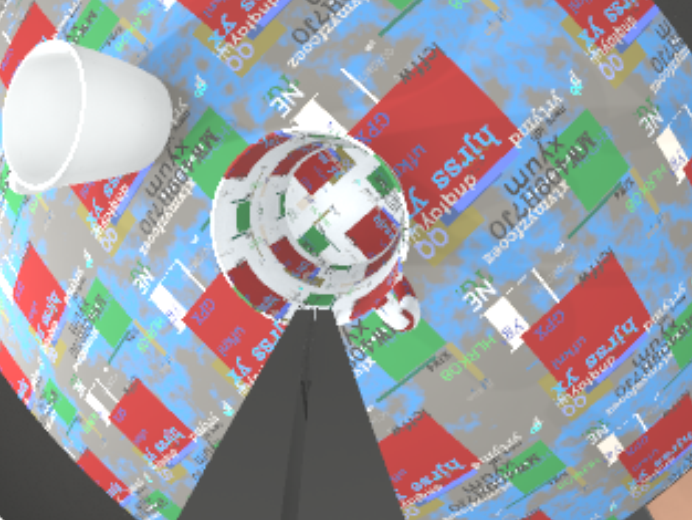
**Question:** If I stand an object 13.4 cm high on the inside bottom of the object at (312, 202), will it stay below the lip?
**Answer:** No.

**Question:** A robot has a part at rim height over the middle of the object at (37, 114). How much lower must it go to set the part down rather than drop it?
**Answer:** 8.8 cm.

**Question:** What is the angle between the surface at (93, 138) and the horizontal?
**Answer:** 89 deg.

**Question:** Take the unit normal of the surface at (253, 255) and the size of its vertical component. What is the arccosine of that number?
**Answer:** 90 deg.

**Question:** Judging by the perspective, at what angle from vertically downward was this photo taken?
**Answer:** 16 deg.

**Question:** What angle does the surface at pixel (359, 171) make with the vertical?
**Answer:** 90 deg.

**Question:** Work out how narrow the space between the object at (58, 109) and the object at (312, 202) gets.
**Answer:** 9.0 cm.

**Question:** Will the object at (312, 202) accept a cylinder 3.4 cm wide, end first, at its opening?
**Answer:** Yes.

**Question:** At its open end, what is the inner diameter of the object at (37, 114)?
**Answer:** 8.1 cm.

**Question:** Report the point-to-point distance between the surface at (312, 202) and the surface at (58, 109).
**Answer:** 19.8 cm.

